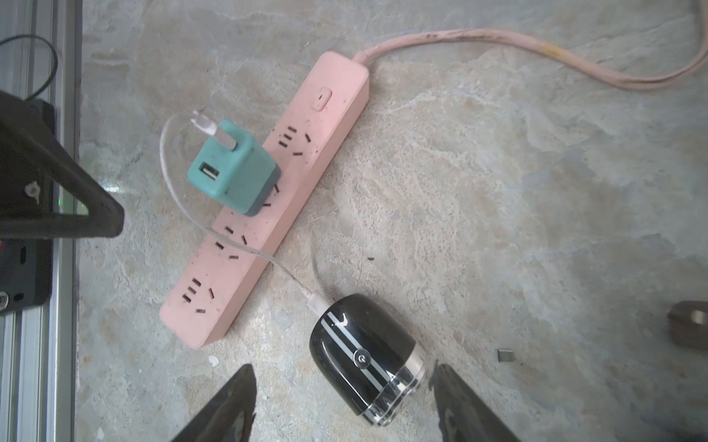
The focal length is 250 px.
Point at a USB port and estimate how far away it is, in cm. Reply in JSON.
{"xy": [205, 168], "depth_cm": 14.4}
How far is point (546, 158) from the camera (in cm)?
18.6
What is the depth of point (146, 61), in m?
0.27
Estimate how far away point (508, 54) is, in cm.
20.4
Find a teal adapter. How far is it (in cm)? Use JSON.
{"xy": [237, 175], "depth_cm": 14.8}
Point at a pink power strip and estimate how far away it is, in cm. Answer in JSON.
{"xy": [219, 277], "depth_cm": 17.9}
